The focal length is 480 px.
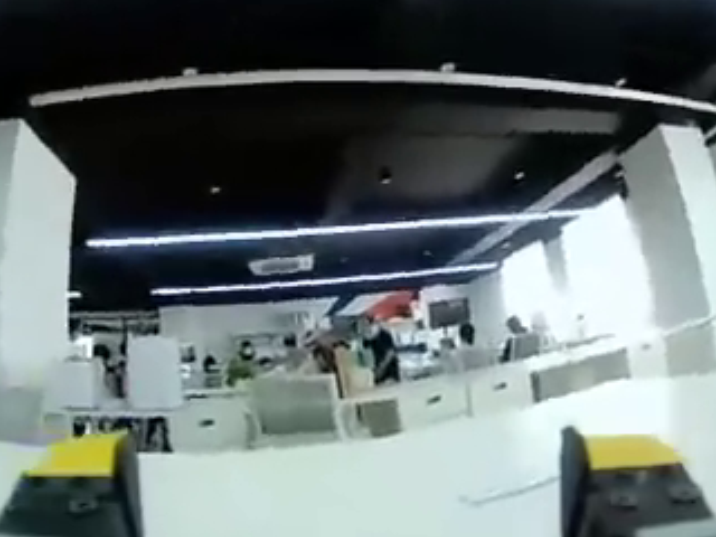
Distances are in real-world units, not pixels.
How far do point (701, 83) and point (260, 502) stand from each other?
4.607 m

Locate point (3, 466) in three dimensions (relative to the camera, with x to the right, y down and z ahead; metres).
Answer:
(-0.674, 0.409, 0.662)

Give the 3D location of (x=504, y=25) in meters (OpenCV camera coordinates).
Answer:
(0.909, -1.453, 2.498)

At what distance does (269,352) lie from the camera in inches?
201.00

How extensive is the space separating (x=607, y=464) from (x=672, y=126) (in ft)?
15.873

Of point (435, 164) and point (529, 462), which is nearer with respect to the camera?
point (529, 462)

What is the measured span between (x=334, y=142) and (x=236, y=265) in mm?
2265

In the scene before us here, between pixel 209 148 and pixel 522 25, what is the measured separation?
2.346 metres

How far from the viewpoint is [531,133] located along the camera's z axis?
3.759 m

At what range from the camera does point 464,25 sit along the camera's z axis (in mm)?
2476

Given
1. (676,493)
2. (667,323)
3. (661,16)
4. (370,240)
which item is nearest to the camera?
(676,493)

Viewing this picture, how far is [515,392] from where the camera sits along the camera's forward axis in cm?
251.4

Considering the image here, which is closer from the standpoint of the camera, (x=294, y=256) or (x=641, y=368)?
(x=641, y=368)

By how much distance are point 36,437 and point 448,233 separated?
4.722m

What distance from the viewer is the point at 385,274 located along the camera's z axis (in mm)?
5444

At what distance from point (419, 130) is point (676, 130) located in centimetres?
263.0

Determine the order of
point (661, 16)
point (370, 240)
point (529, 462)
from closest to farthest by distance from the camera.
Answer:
point (529, 462), point (661, 16), point (370, 240)

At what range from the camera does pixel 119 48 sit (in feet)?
7.182

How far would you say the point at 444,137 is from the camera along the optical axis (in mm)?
3639

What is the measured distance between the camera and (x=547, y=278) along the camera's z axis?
5.706 m

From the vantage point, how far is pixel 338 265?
5.359 meters

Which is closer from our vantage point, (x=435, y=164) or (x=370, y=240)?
(x=435, y=164)

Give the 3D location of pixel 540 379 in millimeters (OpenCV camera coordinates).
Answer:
(1512, 948, 3661)
